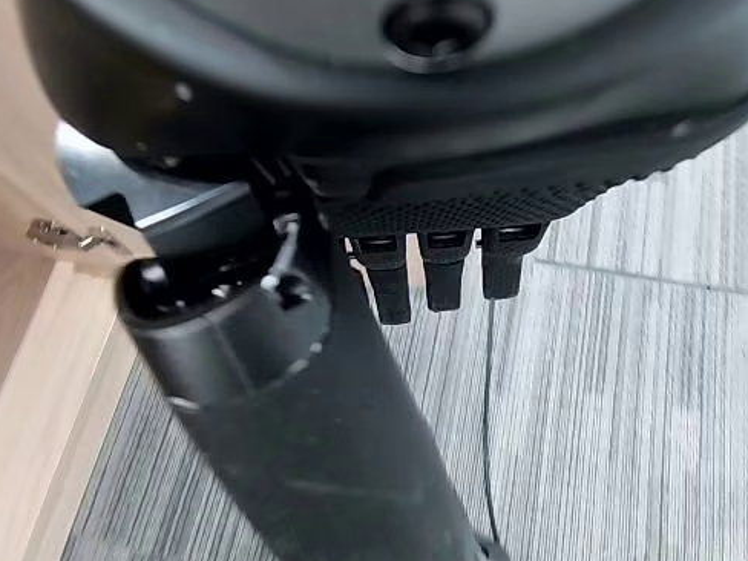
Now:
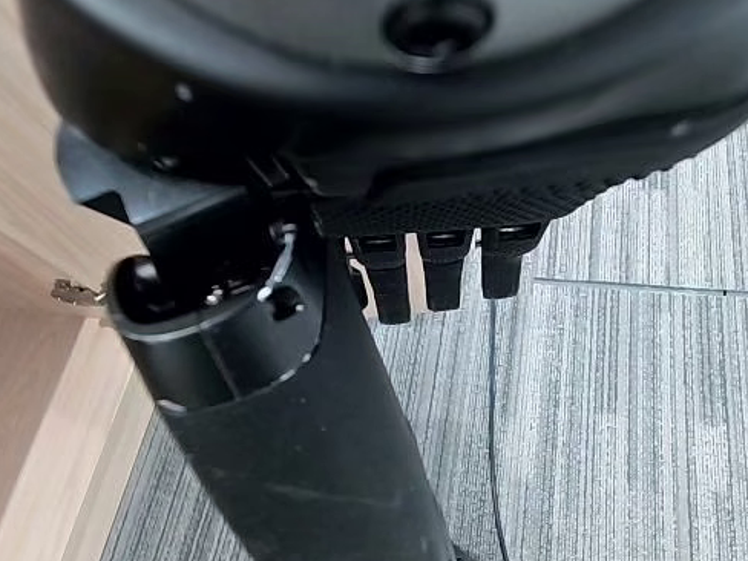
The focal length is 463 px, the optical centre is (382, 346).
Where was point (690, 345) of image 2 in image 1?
[674, 336]
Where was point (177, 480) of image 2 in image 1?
[160, 439]
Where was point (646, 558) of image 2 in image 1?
[620, 527]
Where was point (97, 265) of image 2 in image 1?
hidden
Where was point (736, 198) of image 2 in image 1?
[728, 198]
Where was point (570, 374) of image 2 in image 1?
[563, 356]
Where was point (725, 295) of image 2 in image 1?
[709, 290]
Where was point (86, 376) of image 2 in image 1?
[63, 323]
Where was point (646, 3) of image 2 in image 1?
on the gripper
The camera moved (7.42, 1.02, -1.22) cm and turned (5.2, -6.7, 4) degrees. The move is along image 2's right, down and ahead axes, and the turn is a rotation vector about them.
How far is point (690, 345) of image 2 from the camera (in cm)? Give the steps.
In image 1: (674, 336)
Lens distortion: small
Corrected for the turn = (674, 336) rotated by (-5.2, 6.7, -4) degrees = (756, 355)
Disparity in x = 756 - 690 = 66 px
Pixels from centre = 756 - 382 = 374 px
Depth = (focal length * move right - pixels from centre * move ahead) / disparity = (463 * 7.42 - 374 * (-1.22)) / 66 = (3435.46 - (-456.28)) / 66 = 3891.74 / 66 = 59.0 cm
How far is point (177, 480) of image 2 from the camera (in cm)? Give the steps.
In image 1: (160, 439)
Lens distortion: small
Corrected for the turn = (160, 439) rotated by (-5.2, 6.7, -4) degrees = (227, 491)
Disparity in x = 227 - 177 = 50 px
Pixels from centre = 227 - 382 = -155 px
Depth = (focal length * move right - pixels from centre * move ahead) / disparity = (463 * 7.42 - (-155) * (-1.22)) / 50 = (3435.46 - 189.1) / 50 = 3246.36 / 50 = 64.9 cm
